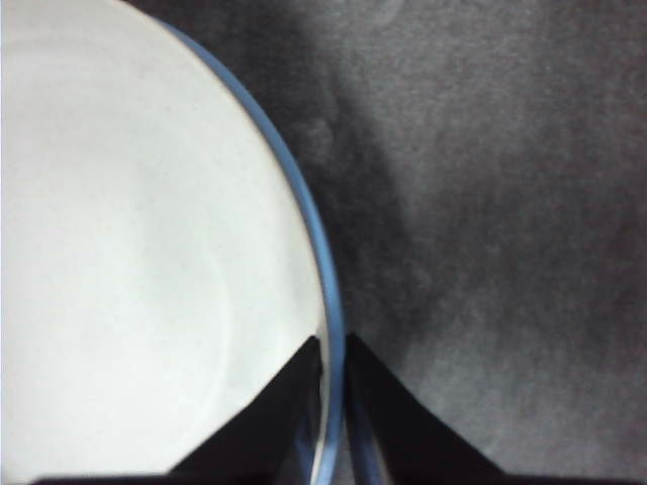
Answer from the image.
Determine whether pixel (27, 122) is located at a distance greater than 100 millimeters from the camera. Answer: yes
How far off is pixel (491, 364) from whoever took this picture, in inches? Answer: ~5.0 inches
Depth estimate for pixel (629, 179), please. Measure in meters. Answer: ~0.112 meters
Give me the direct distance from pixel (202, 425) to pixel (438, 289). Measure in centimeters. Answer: ~9.4 centimeters
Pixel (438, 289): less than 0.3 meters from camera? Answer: yes
